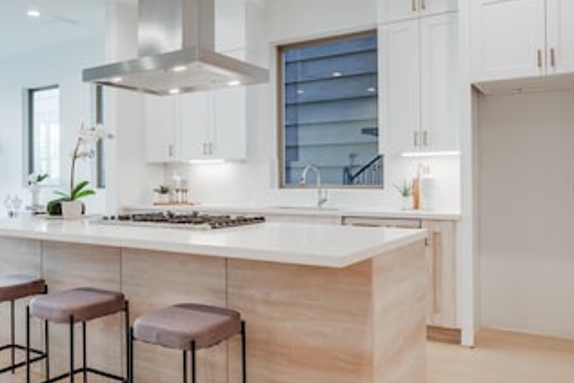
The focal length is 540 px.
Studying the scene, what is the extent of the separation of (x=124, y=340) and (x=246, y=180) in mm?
2649

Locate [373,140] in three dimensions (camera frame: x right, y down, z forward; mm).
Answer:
(739, -447, 4746)

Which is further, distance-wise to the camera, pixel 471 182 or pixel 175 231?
pixel 471 182

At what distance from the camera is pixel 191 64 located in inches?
110

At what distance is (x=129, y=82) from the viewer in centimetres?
321

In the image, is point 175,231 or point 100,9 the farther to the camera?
point 100,9

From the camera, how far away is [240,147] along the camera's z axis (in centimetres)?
499

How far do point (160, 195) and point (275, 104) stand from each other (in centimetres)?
152

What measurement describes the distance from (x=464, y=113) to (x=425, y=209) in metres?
0.84

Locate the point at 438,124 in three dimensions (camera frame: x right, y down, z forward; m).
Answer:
(1.13, -0.51, 4.15)

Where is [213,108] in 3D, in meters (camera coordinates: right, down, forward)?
(-0.71, -0.80, 5.10)

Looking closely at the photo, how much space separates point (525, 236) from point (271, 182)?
222 cm

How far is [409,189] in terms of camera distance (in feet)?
14.5

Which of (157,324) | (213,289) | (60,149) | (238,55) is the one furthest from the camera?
(60,149)

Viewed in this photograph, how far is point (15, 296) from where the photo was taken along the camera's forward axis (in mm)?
2761

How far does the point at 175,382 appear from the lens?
2634mm

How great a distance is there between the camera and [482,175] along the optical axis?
427 centimetres

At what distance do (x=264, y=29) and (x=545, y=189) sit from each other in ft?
9.28

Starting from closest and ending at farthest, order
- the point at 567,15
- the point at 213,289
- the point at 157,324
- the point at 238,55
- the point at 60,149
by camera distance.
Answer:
the point at 157,324
the point at 213,289
the point at 567,15
the point at 238,55
the point at 60,149

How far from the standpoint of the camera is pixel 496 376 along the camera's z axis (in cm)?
327

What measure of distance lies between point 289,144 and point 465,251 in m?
2.04

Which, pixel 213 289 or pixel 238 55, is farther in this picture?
pixel 238 55

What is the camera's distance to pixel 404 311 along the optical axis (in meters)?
2.47
